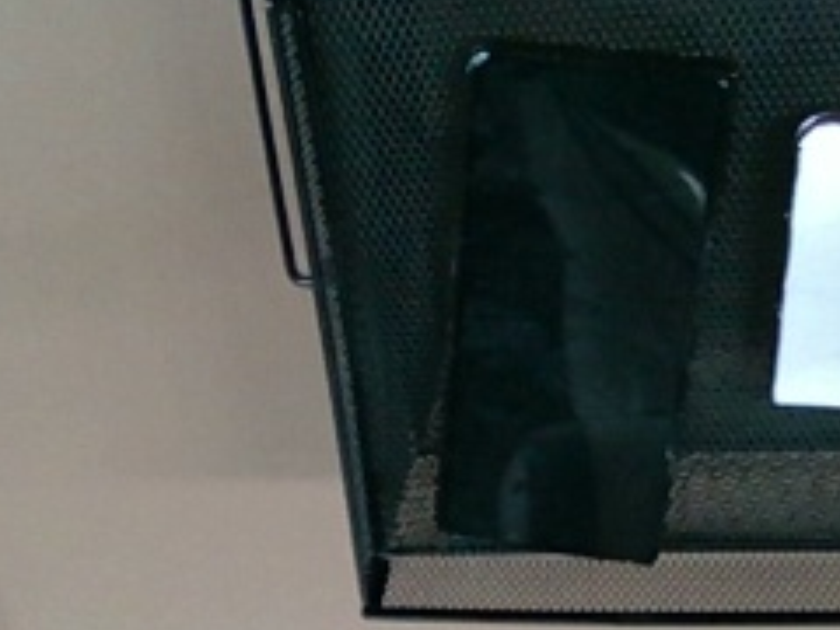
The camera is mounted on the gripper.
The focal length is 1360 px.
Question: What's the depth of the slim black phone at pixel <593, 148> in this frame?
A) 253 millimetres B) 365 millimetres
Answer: B

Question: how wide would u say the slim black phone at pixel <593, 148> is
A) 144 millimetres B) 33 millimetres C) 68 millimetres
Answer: C

